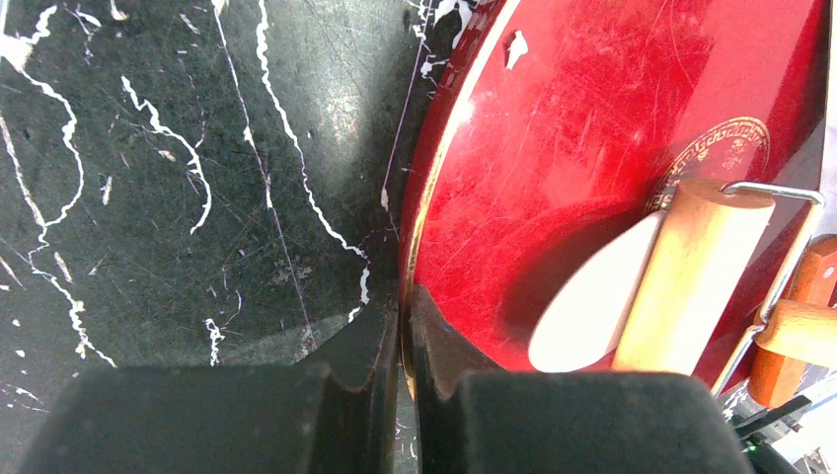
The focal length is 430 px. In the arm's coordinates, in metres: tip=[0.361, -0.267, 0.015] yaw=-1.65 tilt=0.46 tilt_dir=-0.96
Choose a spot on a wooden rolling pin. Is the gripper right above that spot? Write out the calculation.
Wooden rolling pin: pixel (716, 221)
Where the gripper would land: (403, 290)
Gap right in the image ≈ 0.103 m
Gap up in the image ≈ 0.023 m
Image right, in the arm's axes = (cos(yaw), sin(yaw)) = (cos(-1.65), sin(-1.65)) = (-0.079, -0.997)
Image up, in the arm's axes = (-sin(yaw), cos(yaw)) = (0.997, -0.079)
Move = gap right × image right + gap up × image up = 0.103 × (-0.079, -0.997) + 0.023 × (0.997, -0.079) = (0.015, -0.105) m
Target = tip + move = (0.361, -0.267) + (0.015, -0.105) = (0.376, -0.372) m
Distance to move = √(0.015² + (-0.105)²) = 0.106 m
Lined up (within 0.02 m)? 0.106 ≥ 0.02, so no
